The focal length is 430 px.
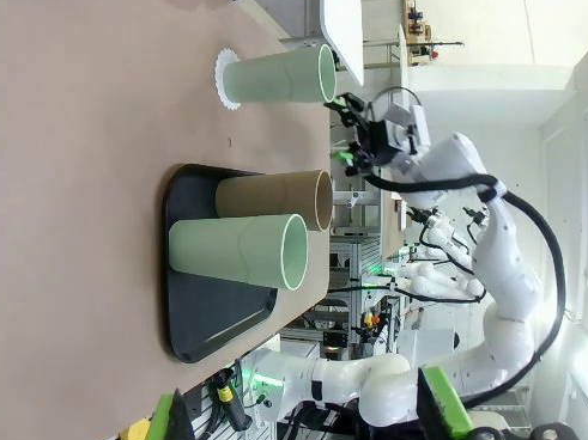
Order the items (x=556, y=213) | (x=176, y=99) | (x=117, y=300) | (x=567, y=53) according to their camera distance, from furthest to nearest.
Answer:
(x=556, y=213), (x=567, y=53), (x=176, y=99), (x=117, y=300)

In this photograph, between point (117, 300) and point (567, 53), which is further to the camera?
point (567, 53)

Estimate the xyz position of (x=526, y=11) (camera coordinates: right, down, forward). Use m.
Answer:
(2.216, -2.027, 3.426)

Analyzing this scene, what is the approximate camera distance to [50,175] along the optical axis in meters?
0.34

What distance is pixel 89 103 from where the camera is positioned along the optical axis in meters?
0.37

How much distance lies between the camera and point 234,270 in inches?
17.97

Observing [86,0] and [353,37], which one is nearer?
[86,0]

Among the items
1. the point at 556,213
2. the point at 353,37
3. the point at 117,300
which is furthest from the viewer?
the point at 556,213

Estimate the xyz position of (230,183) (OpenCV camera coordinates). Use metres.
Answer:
(-0.090, -0.052, 0.610)

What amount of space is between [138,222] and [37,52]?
21.9cm

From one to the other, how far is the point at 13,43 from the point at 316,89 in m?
0.40

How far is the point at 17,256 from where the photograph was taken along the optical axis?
31.2 centimetres

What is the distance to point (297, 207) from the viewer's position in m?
0.56

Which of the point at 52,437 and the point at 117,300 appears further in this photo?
the point at 117,300

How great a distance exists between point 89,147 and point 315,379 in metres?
0.88

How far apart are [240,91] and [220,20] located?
11.0cm

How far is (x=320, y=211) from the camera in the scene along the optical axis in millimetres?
570

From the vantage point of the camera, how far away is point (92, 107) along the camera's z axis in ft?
1.25

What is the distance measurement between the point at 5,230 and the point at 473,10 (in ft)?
14.46

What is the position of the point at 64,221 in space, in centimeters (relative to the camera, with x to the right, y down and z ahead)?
(-21.1, 0.1, 36.0)

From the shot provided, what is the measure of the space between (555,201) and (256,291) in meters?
4.37

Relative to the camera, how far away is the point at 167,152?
1.638 feet

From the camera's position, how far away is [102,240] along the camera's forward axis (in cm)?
41.0
